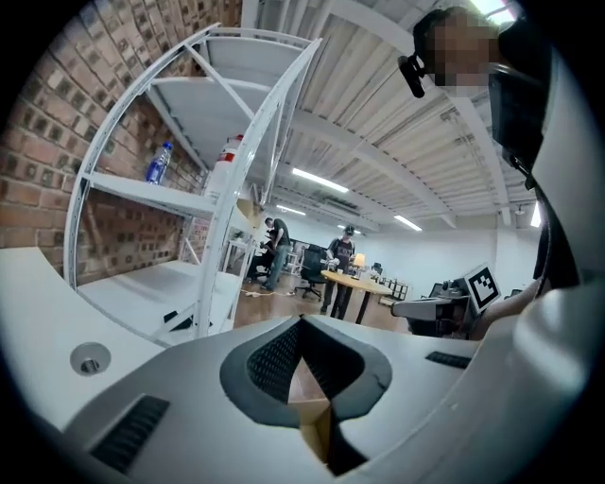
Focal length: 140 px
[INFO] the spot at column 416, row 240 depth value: 414 centimeters
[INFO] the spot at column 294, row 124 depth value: 169 centimeters
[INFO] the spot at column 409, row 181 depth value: 229 centimeters
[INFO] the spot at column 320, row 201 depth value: 447 centimeters
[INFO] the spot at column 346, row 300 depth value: 153 centimeters
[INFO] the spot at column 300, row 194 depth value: 446 centimeters
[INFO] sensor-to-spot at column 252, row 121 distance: 27 centimeters
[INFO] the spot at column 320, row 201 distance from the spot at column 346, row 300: 351 centimeters
